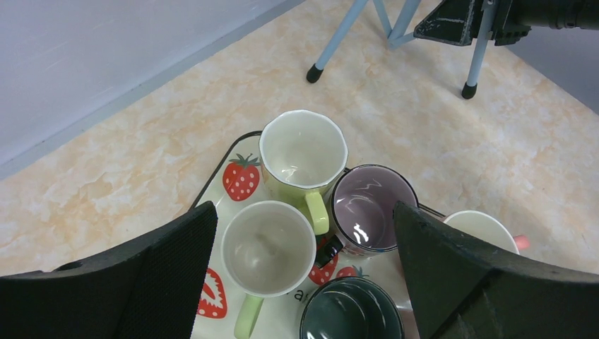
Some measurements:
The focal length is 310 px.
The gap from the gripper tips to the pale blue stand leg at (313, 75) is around 13.5 inches.
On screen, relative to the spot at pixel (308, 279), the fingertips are higher.
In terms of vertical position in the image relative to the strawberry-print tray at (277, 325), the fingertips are further up.
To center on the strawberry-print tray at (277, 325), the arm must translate left.
